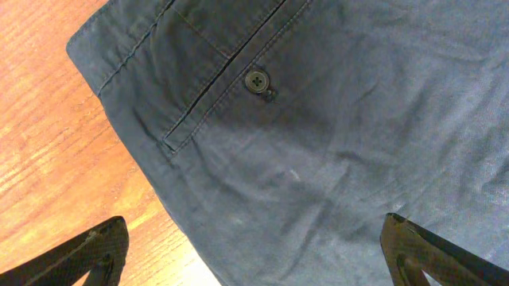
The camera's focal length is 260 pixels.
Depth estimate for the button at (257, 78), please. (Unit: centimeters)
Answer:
around 16 cm
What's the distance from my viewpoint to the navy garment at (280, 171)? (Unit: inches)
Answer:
around 7 in
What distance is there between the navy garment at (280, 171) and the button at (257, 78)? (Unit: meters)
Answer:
around 0.06 m
